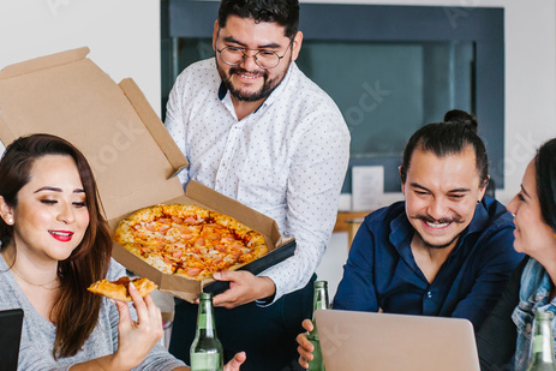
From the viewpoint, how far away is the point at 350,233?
6300 millimetres

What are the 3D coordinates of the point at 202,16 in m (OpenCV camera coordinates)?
(-0.46, -1.02, 6.18)

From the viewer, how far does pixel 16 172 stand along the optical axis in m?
2.02

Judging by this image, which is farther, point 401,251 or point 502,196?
point 502,196

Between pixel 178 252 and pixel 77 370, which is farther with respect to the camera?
pixel 178 252

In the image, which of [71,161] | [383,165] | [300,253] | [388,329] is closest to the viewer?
[388,329]

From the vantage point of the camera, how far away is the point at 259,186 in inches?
106

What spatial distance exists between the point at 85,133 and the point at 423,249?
2.83 feet

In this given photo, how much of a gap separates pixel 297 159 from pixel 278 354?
507 millimetres

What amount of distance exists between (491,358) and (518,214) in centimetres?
32

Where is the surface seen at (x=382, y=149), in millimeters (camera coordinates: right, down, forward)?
(666, -232, 6691)

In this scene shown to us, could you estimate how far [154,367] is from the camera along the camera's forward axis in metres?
2.08

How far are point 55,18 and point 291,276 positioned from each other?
2.95 m

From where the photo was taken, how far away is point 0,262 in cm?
201

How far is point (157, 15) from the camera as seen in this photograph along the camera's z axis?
5209 millimetres

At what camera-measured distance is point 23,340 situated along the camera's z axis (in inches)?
76.4

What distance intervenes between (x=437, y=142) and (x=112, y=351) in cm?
83

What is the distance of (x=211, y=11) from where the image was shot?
619cm

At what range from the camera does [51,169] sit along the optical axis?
2031 millimetres

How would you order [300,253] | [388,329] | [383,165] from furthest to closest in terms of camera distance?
[383,165], [300,253], [388,329]

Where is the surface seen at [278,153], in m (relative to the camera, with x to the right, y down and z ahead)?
(0.00, -0.08, 2.68)

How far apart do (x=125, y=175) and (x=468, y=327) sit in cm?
122

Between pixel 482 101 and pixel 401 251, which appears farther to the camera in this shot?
pixel 482 101
